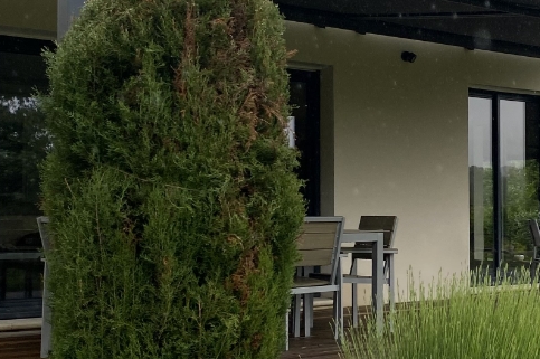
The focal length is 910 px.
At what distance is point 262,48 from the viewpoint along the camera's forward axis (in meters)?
3.60

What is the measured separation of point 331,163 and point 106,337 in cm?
574

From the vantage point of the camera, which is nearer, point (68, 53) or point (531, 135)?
point (68, 53)

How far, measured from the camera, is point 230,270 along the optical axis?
3405 millimetres

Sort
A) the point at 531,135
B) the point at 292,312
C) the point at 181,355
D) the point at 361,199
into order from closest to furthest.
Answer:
the point at 181,355, the point at 292,312, the point at 361,199, the point at 531,135

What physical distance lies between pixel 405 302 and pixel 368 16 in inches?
180

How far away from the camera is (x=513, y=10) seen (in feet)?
24.3

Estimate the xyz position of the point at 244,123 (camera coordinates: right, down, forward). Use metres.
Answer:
(-0.10, -0.21, 3.50)

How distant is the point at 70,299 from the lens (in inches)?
137

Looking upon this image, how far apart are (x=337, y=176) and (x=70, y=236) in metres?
5.66

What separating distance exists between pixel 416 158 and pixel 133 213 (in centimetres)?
648

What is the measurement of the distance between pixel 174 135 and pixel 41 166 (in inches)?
22.6

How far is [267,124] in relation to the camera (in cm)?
358

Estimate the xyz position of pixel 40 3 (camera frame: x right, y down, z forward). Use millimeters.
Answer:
(-1792, -1382, 7423)

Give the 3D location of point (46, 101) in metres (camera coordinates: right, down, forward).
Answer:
(-0.85, -0.30, 3.62)

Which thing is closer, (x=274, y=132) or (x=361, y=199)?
(x=274, y=132)

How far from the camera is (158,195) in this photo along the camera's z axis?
338cm

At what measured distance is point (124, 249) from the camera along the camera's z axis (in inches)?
134

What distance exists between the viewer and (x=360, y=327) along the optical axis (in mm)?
6657

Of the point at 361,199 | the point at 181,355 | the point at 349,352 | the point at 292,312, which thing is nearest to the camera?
the point at 181,355

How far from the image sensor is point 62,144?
3573 millimetres

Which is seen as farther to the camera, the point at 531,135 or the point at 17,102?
the point at 531,135

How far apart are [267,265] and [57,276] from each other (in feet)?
2.61
